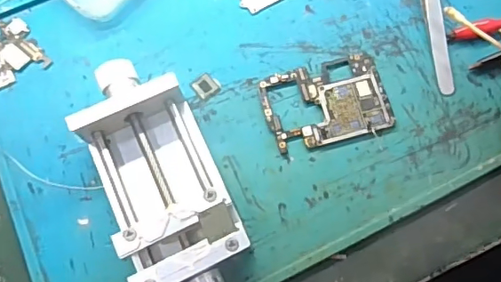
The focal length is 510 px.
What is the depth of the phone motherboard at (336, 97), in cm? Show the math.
Edge pixels: (264, 119), (383, 90)
Physical span: about 7.0 cm
Span in the image = sqrt((383 - 264)^2 + (119 - 90)^2) = 122 px
Depth = focal length * physical span / span in the image = 510 * 7.0 / 122 = 29.3 cm
